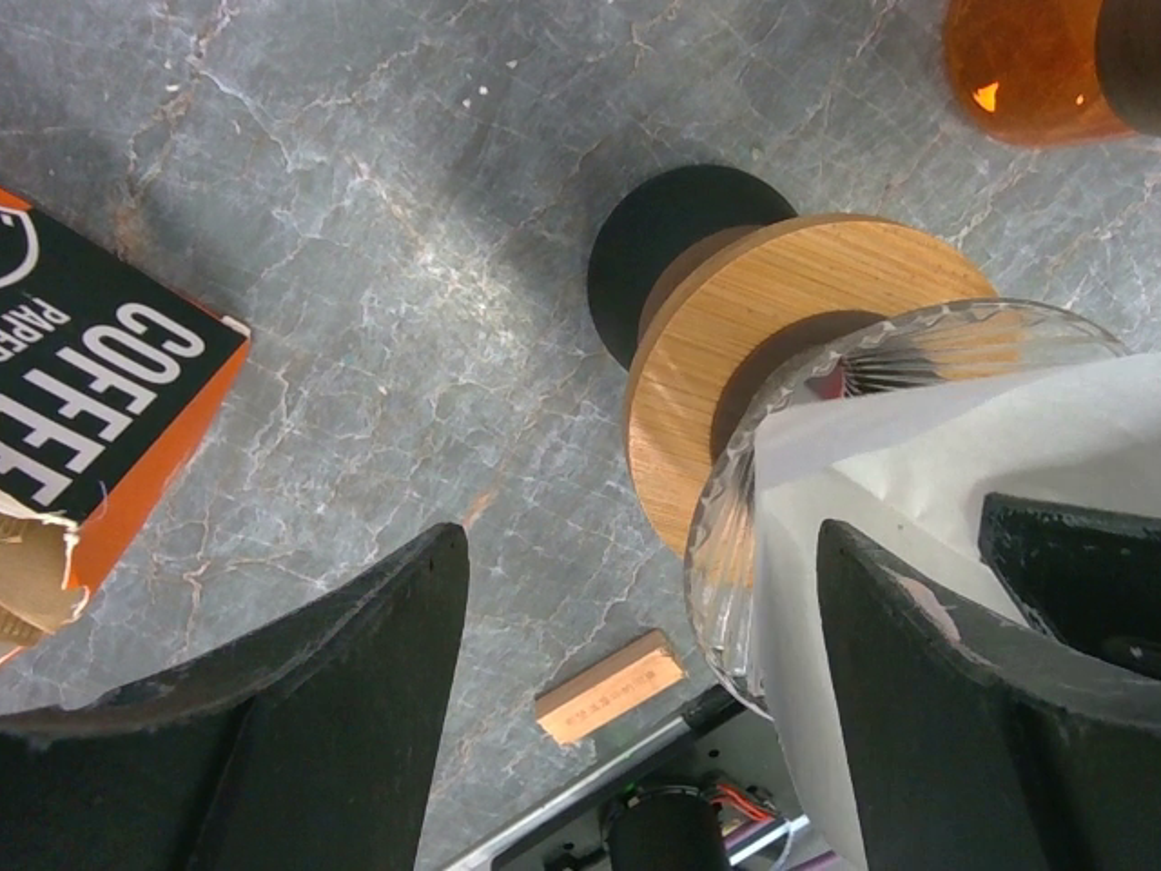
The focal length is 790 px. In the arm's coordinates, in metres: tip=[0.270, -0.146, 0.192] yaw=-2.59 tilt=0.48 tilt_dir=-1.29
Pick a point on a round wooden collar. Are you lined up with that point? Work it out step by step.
Round wooden collar: at (820, 264)
Going straight down, the gripper lands at: (614, 445)
Offset right in the picture ~ 0.047 m
Offset up in the picture ~ 0.042 m
Picture right, in the arm's axes = (cos(yaw), sin(yaw)) = (cos(-2.59), sin(-2.59)) = (-0.852, -0.524)
Picture up, in the arm's axes = (-sin(yaw), cos(yaw)) = (0.524, -0.852)
Move = offset right * picture right + offset up * picture up = 0.047 * (-0.852, -0.524) + 0.042 * (0.524, -0.852) = (-0.018, -0.060) m
Goal = tip + move = (0.270, -0.146) + (-0.018, -0.060) = (0.252, -0.206) m
Length of the move = sqrt((-0.018)**2 + (-0.060)**2) = 0.063 m
Lined up (within 0.02 m)? 0.063 >= 0.02, so no
